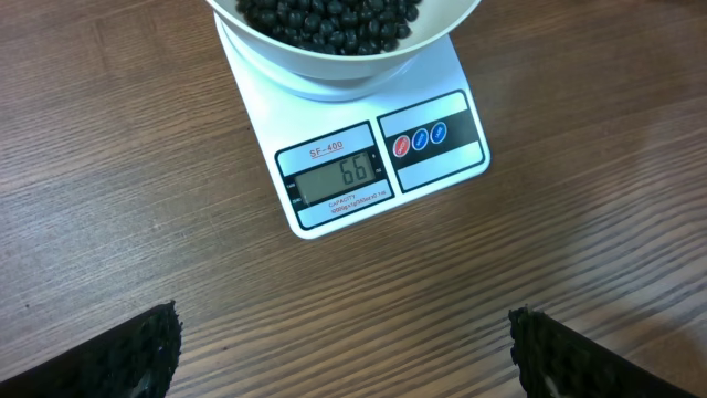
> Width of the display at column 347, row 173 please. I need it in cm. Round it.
2
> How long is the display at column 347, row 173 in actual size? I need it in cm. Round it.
5
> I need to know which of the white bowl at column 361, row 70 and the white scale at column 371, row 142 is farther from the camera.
white scale
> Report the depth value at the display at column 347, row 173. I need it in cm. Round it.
24
